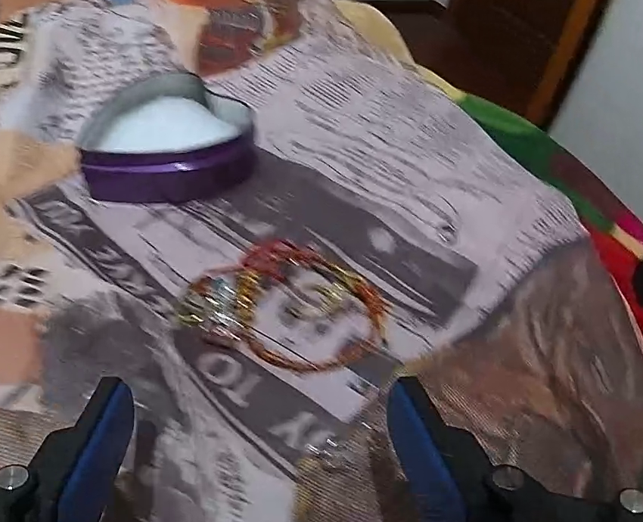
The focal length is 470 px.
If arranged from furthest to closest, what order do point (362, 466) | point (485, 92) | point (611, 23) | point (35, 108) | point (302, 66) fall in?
point (485, 92)
point (611, 23)
point (302, 66)
point (35, 108)
point (362, 466)

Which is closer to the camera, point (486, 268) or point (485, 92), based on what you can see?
point (486, 268)

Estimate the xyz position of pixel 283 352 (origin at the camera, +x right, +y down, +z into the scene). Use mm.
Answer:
(-15, 36, 182)

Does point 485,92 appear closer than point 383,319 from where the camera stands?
No

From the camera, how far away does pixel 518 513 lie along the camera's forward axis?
6.5 centimetres

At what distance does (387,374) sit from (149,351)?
0.090 metres

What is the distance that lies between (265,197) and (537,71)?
1861 mm

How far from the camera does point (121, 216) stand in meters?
0.232

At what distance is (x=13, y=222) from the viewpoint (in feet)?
0.675

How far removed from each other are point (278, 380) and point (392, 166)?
0.512ft

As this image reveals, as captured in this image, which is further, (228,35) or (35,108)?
(228,35)

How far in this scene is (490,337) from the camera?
0.195m

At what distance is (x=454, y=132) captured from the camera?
1.054 ft

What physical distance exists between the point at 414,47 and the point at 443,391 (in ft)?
6.255

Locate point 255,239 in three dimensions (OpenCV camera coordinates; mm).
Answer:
(-32, -11, 224)

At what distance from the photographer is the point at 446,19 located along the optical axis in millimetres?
1993

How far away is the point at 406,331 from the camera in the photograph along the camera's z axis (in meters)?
0.192

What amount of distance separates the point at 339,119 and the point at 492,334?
18.3cm

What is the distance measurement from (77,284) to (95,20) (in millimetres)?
278

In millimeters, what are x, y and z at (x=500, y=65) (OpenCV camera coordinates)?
(816, -857, 1835)

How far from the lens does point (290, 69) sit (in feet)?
1.148

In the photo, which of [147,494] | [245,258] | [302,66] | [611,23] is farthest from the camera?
[611,23]

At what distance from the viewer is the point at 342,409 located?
16.2 cm
